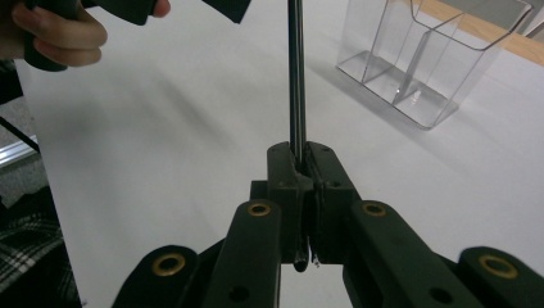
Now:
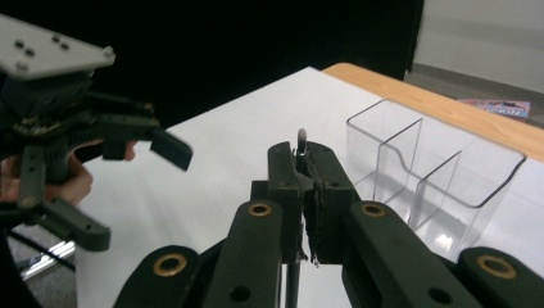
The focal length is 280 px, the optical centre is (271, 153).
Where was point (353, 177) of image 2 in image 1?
[346, 48]
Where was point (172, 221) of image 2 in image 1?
[146, 84]
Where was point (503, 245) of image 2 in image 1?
[476, 116]
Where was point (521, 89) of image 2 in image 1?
hidden
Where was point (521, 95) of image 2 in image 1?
hidden
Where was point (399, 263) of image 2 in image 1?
on the gripper
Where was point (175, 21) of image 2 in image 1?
out of view
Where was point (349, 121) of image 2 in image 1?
out of view
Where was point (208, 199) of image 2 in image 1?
[187, 66]
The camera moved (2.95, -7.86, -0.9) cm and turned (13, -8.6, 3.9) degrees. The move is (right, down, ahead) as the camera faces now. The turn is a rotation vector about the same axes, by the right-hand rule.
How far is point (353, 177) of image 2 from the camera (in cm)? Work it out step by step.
In image 1: (346, 48)
Lens distortion: small
Without the rotation = (346, 48) rotated by (-13, 8.6, -3.9) degrees = (382, 106)
Parallax in y = 106 - 177 = -71 px
Pixels from centre = 106 - 153 = -47 px
Depth = (focal length × move down - pixels from centre × move ahead) / parallax = (280 × (-7.86) - (-47) × (-0.9)) / (-71) = (-2200.8 - 42.3) / (-71) = -2243.1 / (-71) = 31.6 cm
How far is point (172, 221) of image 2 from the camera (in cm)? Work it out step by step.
In image 1: (146, 84)
Lens distortion: small
Without the rotation = (146, 84) rotated by (-13, 8.6, -3.9) degrees = (194, 157)
Parallax in y = 157 - 221 = -64 px
Pixels from centre = 157 - 153 = 4 px
Depth = (focal length × move down - pixels from centre × move ahead) / parallax = (280 × (-7.86) - 4 × (-0.9)) / (-64) = (-2200.8 - (-3.6)) / (-64) = -2197.2 / (-64) = 34.3 cm
